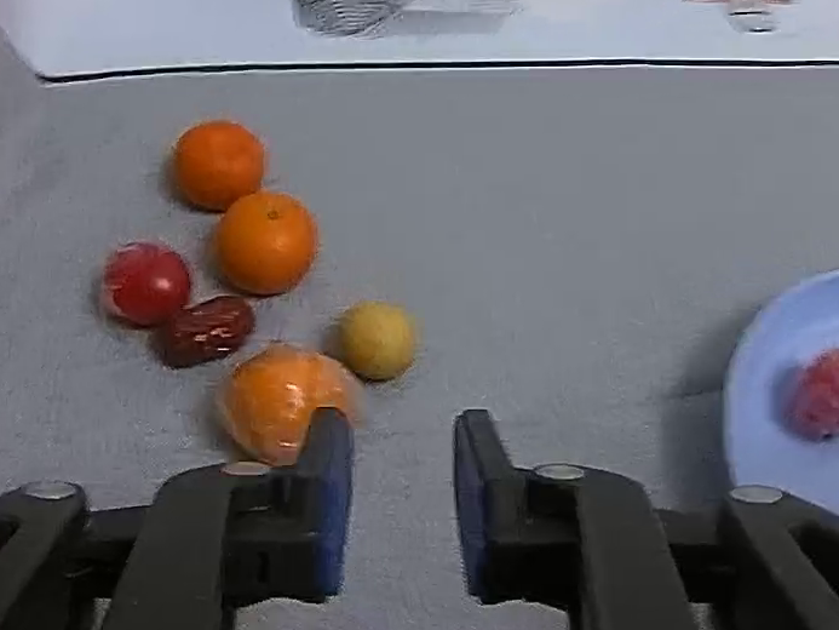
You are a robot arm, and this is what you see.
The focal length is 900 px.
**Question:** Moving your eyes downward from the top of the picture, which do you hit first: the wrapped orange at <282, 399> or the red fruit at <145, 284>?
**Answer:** the red fruit

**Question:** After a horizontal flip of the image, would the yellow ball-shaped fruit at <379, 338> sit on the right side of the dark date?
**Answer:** no

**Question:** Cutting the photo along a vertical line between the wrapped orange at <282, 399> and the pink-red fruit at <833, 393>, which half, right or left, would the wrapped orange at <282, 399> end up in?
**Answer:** left

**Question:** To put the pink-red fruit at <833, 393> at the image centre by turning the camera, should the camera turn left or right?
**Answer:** right

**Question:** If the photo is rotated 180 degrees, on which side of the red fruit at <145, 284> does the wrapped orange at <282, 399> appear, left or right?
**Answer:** left

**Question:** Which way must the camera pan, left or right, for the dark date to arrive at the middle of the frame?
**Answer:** left

